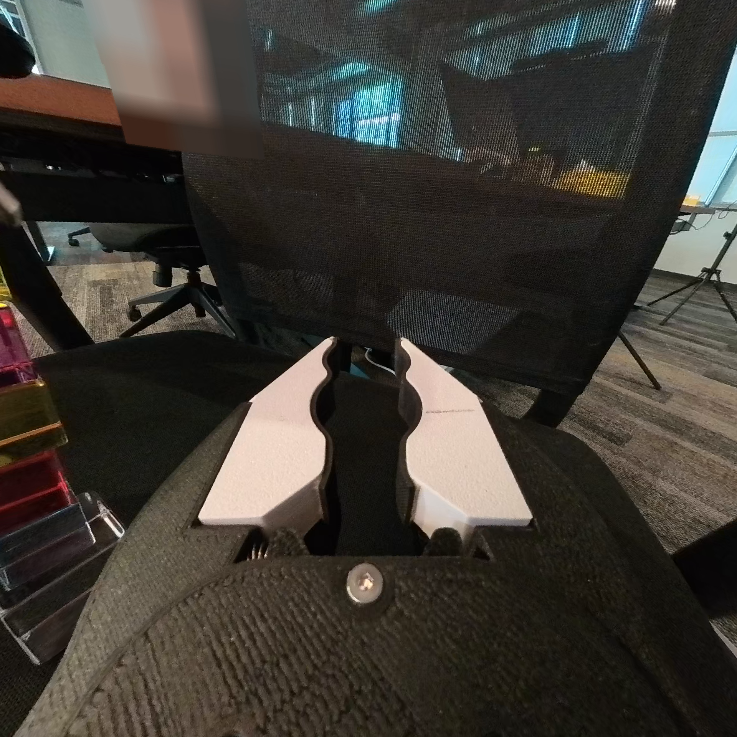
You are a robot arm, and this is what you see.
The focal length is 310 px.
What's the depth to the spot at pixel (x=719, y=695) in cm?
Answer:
11.9
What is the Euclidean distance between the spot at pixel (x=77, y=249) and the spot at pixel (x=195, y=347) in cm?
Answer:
325.0
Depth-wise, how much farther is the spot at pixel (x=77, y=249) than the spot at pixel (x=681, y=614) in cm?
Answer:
240.6
